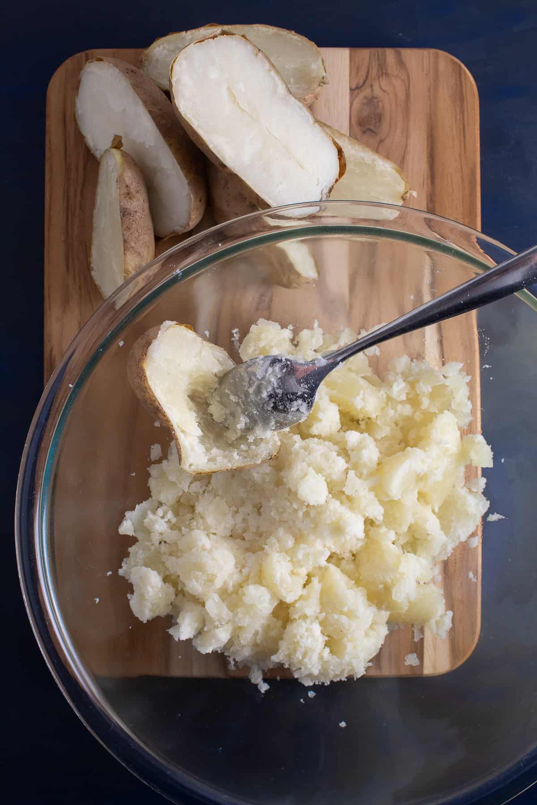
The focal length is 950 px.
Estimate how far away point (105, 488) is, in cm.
53.5
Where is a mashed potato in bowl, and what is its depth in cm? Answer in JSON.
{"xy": [316, 523], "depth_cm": 49.3}
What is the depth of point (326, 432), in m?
0.51
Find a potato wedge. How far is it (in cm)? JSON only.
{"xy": [252, 121], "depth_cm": 51.1}
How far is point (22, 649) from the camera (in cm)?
61.5
